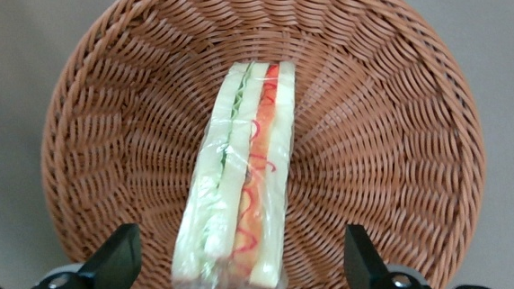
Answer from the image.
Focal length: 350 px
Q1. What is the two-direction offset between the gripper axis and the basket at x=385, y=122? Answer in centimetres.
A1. Shift 9.9 centimetres right and 3.2 centimetres up.

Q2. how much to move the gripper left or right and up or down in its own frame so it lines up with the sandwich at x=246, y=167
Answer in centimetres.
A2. You'd move 0.1 centimetres left and 2.1 centimetres up.

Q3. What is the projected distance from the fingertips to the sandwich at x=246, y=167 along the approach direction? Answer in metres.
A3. It's 0.029 metres.

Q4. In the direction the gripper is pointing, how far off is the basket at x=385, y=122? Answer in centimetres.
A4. 10.4 centimetres from the fingertips.

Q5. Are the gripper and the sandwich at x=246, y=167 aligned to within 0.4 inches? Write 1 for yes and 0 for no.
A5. 0

